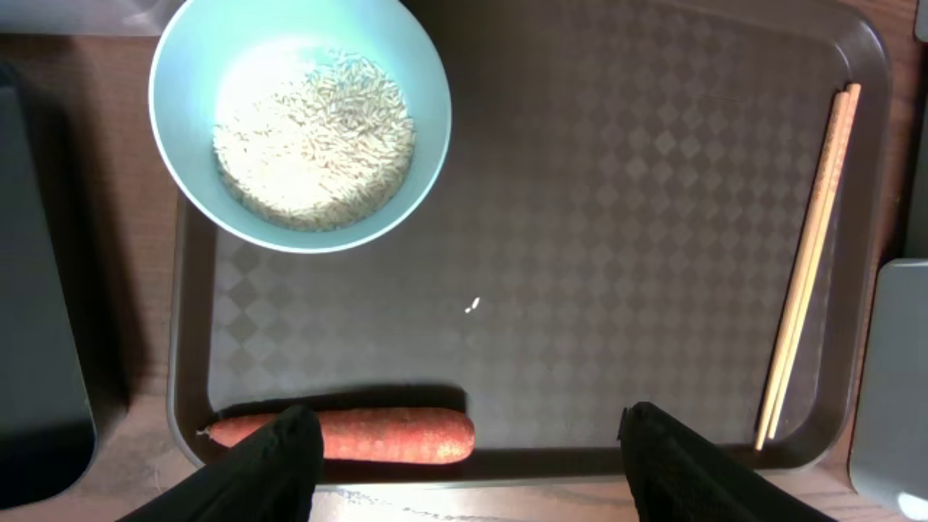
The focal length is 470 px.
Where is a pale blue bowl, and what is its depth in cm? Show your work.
Pixel: (218, 28)
Edge pixels: (152, 126), (450, 126)
Size in the image = 450 - 152 = 298 px
True size ≈ 11.8 cm
Depth = focal length × true size / size in the image = 470 × 11.8 / 298 = 18.6 cm
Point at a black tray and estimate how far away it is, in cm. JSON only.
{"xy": [611, 215], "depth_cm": 27.8}
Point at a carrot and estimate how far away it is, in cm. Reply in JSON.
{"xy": [413, 435], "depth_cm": 23.5}
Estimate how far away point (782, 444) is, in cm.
31.5
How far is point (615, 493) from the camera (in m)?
0.296
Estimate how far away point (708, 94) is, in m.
0.288
